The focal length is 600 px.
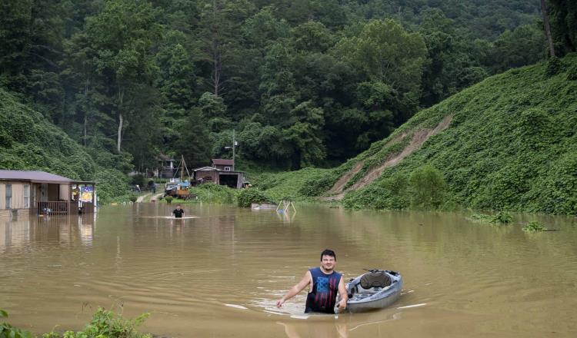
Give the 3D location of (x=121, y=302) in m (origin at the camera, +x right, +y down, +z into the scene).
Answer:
(-3.22, 2.57, 11.46)

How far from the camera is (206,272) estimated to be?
15.2 metres

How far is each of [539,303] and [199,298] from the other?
6.56 metres

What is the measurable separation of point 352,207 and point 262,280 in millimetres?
34380

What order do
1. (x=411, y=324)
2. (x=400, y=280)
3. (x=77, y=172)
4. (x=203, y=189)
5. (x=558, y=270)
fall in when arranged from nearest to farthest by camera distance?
(x=411, y=324), (x=400, y=280), (x=558, y=270), (x=77, y=172), (x=203, y=189)

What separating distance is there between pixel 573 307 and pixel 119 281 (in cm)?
948

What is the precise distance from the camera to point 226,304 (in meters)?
11.5

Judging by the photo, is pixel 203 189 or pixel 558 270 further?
pixel 203 189

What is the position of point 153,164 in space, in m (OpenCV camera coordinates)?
(-17.68, -0.65, 78.00)

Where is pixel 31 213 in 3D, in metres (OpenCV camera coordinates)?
(-15.38, 2.65, 35.72)

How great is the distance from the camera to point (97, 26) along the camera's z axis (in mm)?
69750

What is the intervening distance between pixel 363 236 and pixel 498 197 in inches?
717

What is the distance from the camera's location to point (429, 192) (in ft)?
134

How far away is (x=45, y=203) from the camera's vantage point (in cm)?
3678

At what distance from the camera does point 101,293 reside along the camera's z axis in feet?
40.2

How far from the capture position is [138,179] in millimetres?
74375

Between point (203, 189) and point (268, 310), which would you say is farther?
point (203, 189)

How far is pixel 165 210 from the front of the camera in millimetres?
44906

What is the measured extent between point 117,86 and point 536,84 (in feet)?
156

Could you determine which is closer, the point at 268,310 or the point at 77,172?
the point at 268,310

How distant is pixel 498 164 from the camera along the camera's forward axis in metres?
42.8

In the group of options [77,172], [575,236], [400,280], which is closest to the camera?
[400,280]

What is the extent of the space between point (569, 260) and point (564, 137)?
27.6 meters
